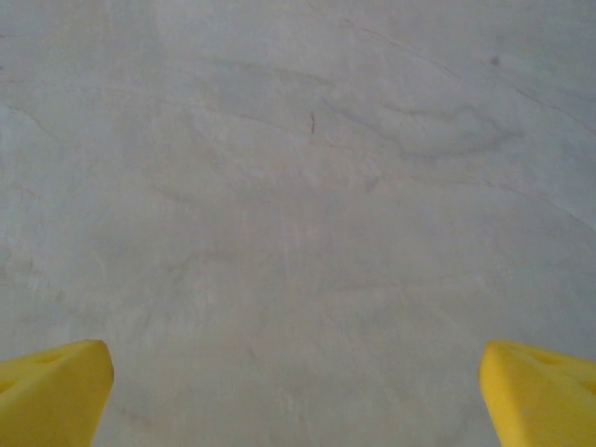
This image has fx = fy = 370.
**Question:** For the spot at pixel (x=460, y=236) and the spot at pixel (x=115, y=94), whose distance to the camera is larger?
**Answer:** spot at pixel (x=115, y=94)

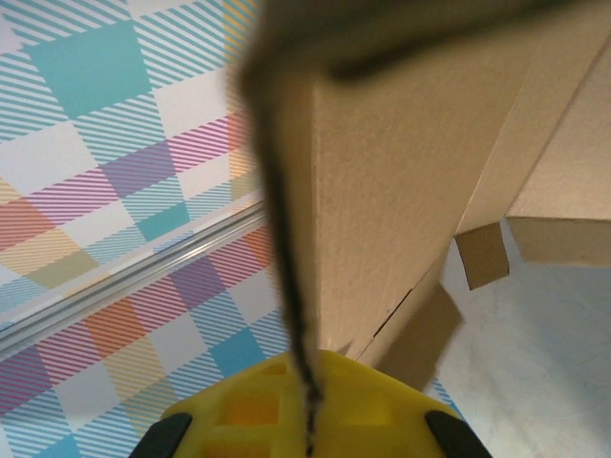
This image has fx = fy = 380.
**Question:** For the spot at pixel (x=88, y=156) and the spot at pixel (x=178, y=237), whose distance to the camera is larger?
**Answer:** spot at pixel (x=178, y=237)

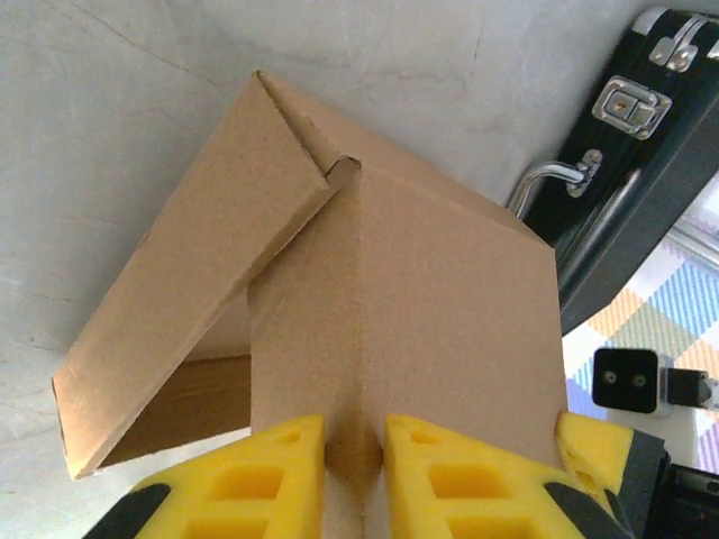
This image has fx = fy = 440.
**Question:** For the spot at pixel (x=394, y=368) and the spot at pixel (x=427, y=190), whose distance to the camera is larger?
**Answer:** spot at pixel (x=427, y=190)

